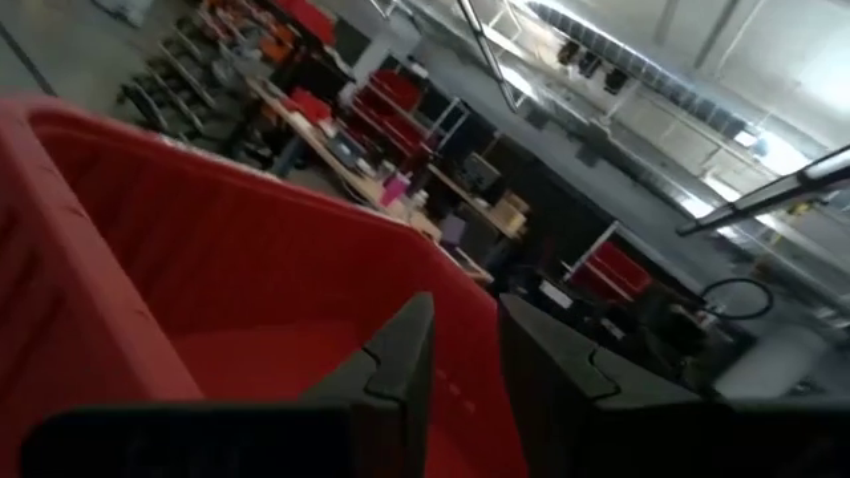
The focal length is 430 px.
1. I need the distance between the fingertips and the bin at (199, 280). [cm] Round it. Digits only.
38
